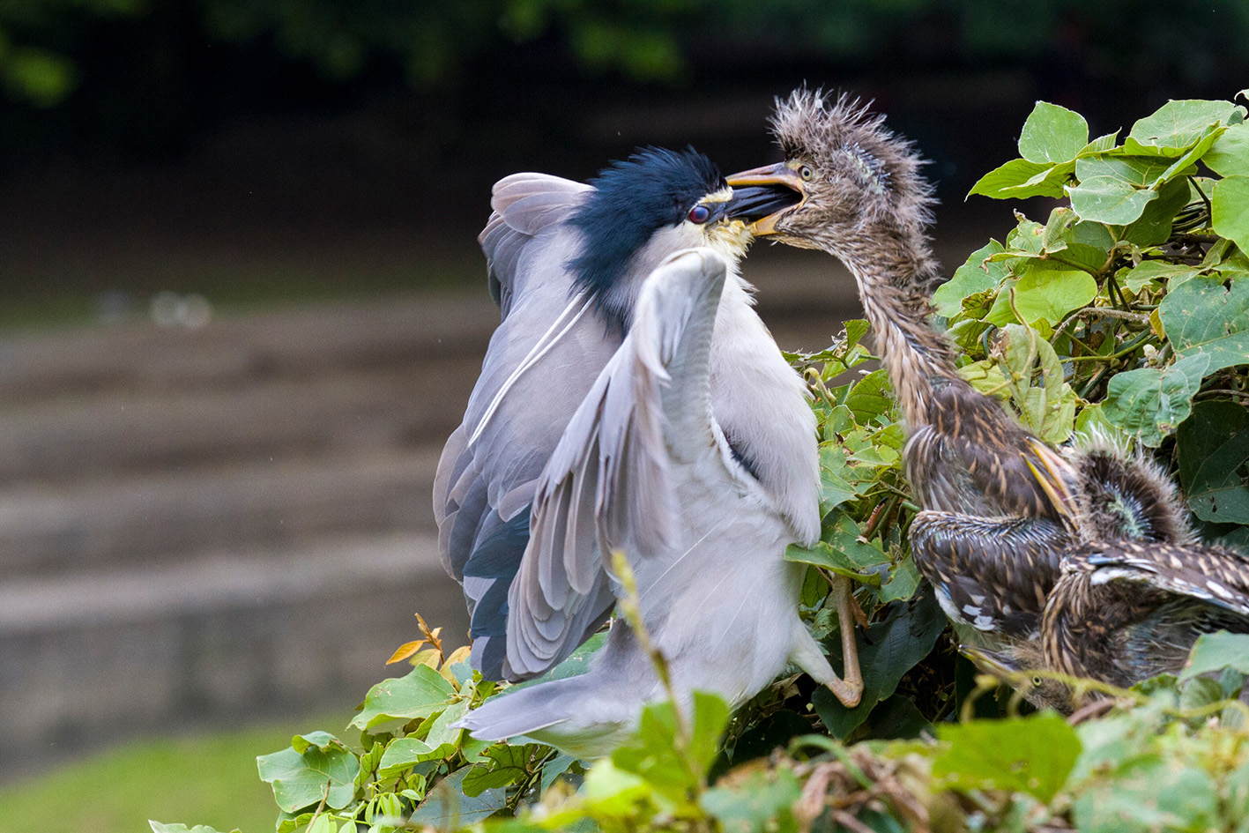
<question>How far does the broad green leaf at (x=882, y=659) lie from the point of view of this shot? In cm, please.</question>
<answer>108.3 cm</answer>
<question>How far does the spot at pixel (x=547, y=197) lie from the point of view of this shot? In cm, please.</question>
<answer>129.4 cm</answer>
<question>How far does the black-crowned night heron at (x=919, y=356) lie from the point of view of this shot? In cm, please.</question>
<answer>113.4 cm</answer>
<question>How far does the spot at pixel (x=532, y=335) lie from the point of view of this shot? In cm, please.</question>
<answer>120.7 cm</answer>
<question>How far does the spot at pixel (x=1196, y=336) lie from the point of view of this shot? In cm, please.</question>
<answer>102.1 cm</answer>
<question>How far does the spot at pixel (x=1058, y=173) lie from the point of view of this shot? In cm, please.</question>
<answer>109.5 cm</answer>
